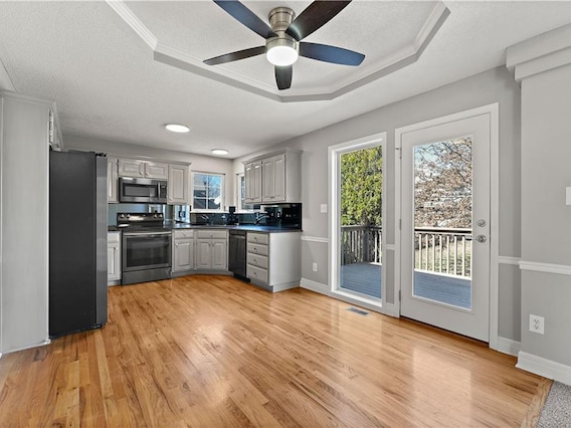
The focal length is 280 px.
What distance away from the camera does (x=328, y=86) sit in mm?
3061

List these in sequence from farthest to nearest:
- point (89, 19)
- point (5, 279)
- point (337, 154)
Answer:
point (337, 154), point (5, 279), point (89, 19)

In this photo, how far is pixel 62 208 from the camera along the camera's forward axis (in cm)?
271

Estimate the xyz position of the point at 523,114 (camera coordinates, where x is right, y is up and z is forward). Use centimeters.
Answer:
(182, 77, 214)

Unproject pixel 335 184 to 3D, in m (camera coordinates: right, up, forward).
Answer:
(0.71, 0.42, 4.04)

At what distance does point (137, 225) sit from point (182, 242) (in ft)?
2.69

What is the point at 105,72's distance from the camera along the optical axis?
8.52 ft

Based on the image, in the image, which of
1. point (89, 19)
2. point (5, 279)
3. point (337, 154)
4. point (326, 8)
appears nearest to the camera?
point (326, 8)

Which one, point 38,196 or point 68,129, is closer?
point 38,196

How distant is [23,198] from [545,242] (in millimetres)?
4142

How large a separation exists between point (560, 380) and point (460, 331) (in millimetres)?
762

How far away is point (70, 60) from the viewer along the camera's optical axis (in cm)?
240

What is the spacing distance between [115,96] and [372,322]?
12.1 feet

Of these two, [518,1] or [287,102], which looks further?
[287,102]

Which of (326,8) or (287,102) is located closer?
(326,8)

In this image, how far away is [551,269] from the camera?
1995mm

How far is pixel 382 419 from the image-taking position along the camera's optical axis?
1.57m

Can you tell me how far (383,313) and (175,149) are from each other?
469 cm

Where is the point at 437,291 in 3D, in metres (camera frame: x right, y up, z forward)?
(1.56, -0.80, 2.88)

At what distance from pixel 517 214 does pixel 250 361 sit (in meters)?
2.46

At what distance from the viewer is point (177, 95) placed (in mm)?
3099

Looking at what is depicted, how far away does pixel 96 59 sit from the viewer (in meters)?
2.38

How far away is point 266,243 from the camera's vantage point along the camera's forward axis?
167 inches
